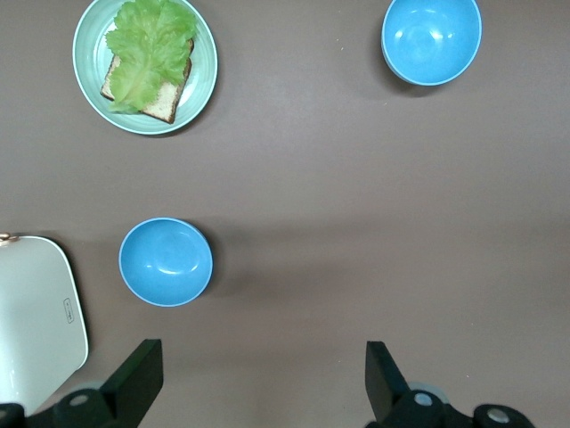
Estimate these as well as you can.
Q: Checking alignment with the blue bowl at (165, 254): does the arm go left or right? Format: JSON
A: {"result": "left"}
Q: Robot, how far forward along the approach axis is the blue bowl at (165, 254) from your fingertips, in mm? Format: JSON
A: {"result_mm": 374}
